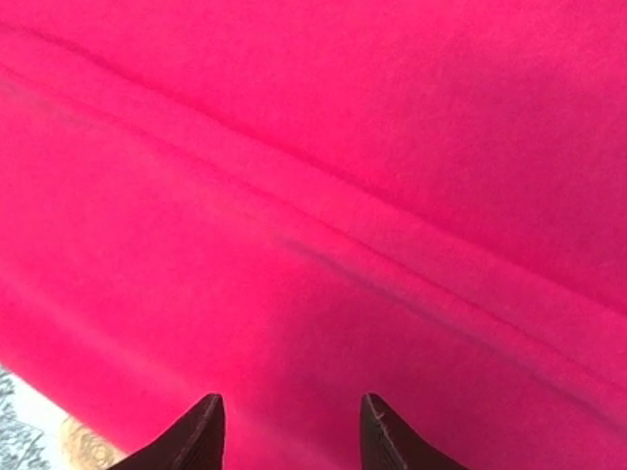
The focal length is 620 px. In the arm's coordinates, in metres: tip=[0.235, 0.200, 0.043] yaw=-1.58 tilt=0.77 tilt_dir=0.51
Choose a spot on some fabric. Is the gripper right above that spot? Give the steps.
Fabric: pixel (476, 183)
Where the gripper would land: (336, 376)
Offset right in the picture ≈ 0.036 m
Offset up in the picture ≈ 0.052 m
Picture right, in the arm's axes = (cos(yaw), sin(yaw)) = (cos(-1.58), sin(-1.58)) = (-0.009, -1.000)
Picture up, in the arm's axes = (-sin(yaw), cos(yaw)) = (1.000, -0.009)
Move = offset right × picture right + offset up × picture up = 0.036 × (-0.009, -1.000) + 0.052 × (1.000, -0.009) = (0.052, -0.036) m
Goal = tip + move = (0.235, 0.200) + (0.052, -0.036) = (0.287, 0.164) m
Distance to move = √(0.052² + (-0.036)²) = 0.063 m
Lined up (within 0.02 m)? 0.063 ≥ 0.02, so no
